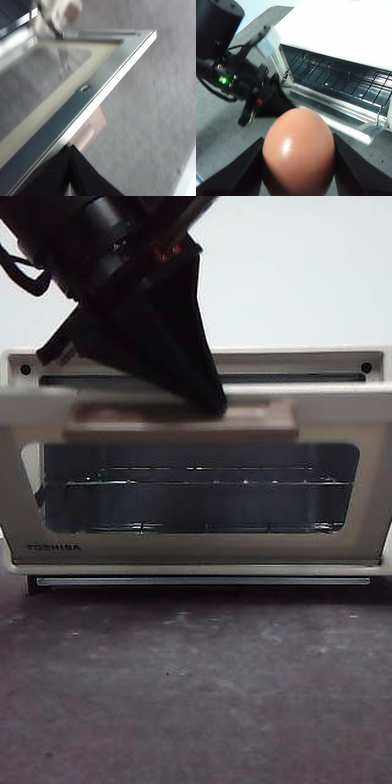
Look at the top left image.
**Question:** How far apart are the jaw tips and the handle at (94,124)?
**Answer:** Approx. 0.050 meters.

